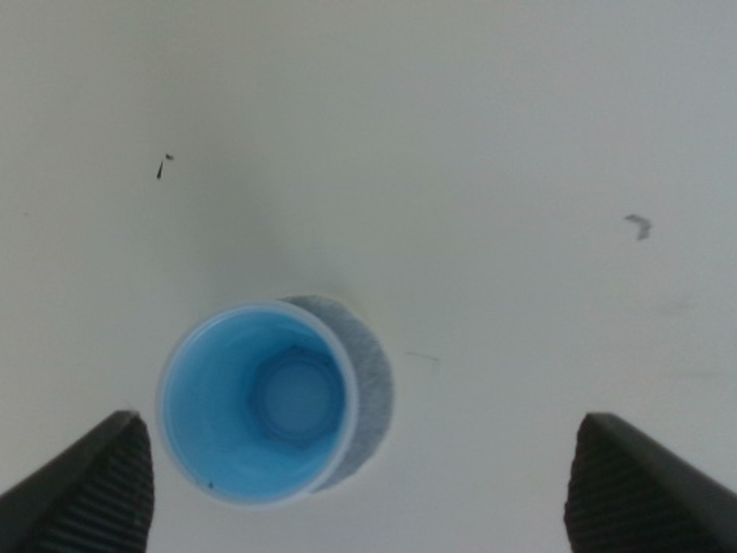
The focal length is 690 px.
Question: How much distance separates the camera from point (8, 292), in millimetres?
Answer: Its depth is about 333 mm.

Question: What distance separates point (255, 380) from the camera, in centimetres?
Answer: Approximately 30.7 cm.

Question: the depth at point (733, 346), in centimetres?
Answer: Close to 31.2 cm.

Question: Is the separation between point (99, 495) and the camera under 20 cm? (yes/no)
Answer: Yes.

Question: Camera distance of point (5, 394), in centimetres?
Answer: Estimated at 32.7 cm.

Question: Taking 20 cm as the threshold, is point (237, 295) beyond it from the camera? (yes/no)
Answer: Yes.

